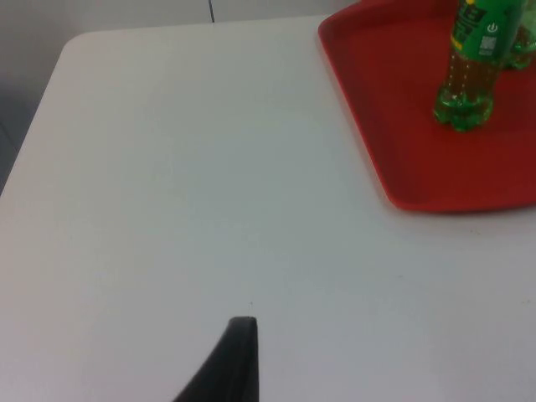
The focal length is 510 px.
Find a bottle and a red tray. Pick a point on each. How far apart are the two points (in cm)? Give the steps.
Bottle: at (487, 24), depth ≈ 45.6 cm
Red tray: at (386, 48), depth ≈ 67.0 cm
Offset in the image plane ≈ 6.2 cm
Depth offset = 67.0 - 45.6 = 21.4 cm
Straight-line distance = √(offset in the image plane² + depth offset²) = √(6.2² + 21.4²) = 22.3 cm
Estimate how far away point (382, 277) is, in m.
0.451
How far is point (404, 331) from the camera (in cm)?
41.8
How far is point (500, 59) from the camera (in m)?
0.486
